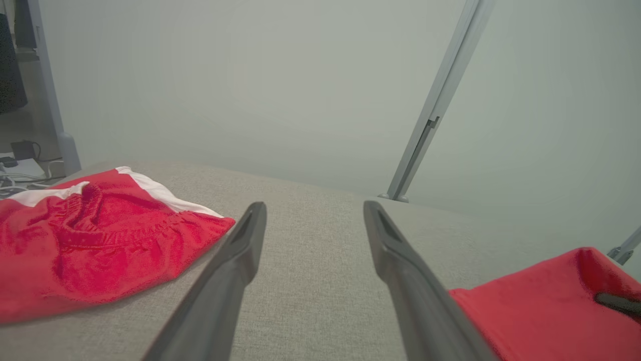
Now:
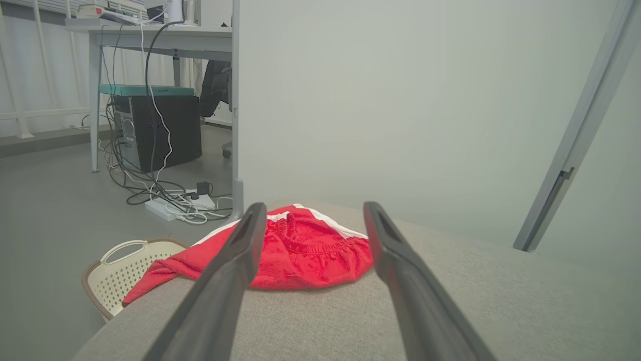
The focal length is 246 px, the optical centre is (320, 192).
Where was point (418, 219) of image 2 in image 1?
[302, 173]
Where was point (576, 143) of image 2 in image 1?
[442, 92]
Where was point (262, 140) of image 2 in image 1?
[87, 77]
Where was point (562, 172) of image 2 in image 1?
[429, 121]
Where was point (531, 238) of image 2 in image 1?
[402, 184]
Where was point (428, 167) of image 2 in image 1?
[309, 115]
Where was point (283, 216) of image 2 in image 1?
[76, 190]
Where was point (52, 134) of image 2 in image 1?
out of view
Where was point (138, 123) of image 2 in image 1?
out of view
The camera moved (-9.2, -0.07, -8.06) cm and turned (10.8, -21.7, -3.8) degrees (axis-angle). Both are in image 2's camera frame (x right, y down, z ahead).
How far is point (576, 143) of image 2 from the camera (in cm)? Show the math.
Same point in image 1: (442, 92)
Lens distortion: too large to triangulate
Depth by eye ~ 58.3 cm
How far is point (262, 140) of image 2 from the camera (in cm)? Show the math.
Same point in image 1: (87, 77)
Lens distortion: too large to triangulate
Depth by eye ~ 87.0 cm
